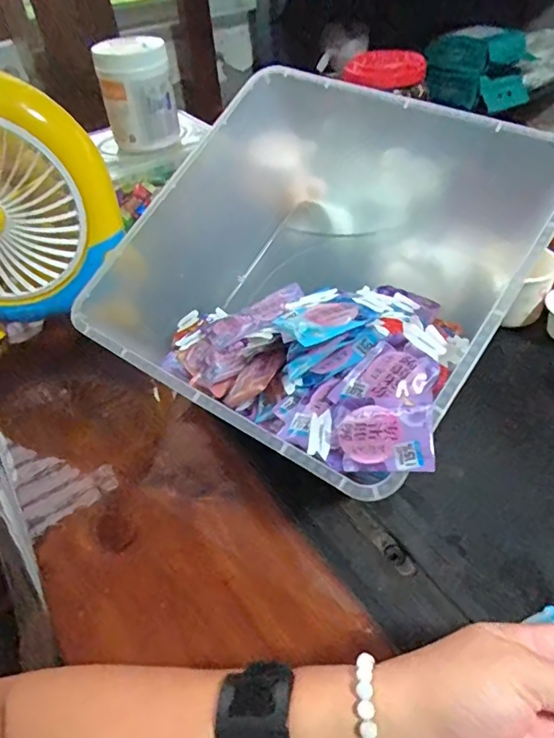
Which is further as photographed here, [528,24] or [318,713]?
[528,24]

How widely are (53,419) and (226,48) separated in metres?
1.270

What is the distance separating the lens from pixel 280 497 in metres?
0.446

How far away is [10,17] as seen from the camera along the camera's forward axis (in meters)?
1.209

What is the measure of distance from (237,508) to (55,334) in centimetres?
34.6

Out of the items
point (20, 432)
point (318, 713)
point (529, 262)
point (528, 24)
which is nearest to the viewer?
point (318, 713)

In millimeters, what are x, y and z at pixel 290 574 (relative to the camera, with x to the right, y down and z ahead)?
(10, 153, 390)

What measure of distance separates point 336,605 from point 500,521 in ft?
0.490

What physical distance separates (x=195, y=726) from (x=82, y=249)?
44.0 centimetres

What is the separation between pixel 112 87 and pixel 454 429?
21.61 inches

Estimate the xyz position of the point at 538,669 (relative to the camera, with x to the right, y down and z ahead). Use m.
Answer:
(0.119, 0.137, 0.238)

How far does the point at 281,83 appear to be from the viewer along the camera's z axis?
506 millimetres

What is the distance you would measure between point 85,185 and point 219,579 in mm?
399

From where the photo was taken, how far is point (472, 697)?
232 millimetres

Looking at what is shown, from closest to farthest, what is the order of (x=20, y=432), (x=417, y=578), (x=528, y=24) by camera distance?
(x=417, y=578)
(x=20, y=432)
(x=528, y=24)

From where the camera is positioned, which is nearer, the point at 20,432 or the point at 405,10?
the point at 20,432

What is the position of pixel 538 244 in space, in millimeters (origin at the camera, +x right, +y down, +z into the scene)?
(175, -83, 349)

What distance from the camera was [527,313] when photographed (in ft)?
1.817

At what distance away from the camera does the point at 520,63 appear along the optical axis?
170.2 cm

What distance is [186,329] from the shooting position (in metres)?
0.532

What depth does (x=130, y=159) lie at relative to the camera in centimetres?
65.8

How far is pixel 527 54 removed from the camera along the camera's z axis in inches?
66.52
